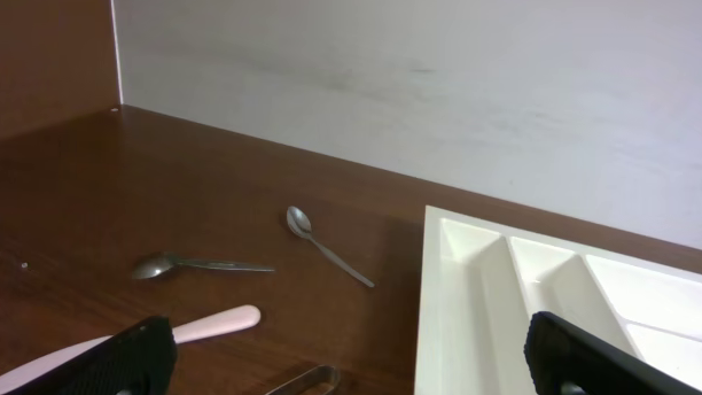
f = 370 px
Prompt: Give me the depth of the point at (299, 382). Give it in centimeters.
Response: 26.7 cm

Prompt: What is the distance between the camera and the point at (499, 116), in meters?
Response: 0.543 m

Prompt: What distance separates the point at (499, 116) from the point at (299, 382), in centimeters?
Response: 45.2 cm

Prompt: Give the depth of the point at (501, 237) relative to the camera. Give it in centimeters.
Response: 40.6 cm

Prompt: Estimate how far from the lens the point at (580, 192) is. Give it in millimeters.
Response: 557 mm

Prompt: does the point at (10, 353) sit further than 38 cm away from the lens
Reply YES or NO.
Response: NO

